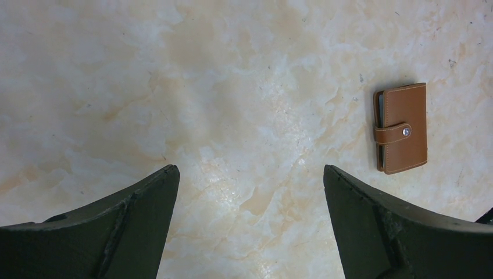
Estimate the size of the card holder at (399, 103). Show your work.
Physical size ≈ 10.3 cm
Edge pixels: (399, 87), (401, 171)
Apparent size = √((401 − 399)² + (171 − 87)²) = 84 px
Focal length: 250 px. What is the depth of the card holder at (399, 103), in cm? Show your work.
Distance = focal length × physical size / apparent size = 250 × 10.3 / 84 = 30.7 cm
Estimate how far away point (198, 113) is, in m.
0.242
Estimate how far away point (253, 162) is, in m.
0.268
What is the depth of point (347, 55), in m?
0.286
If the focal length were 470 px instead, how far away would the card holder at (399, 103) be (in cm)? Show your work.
Distance = focal length × physical size / apparent size = 470 × 10.3 / 84 = 57.6 cm
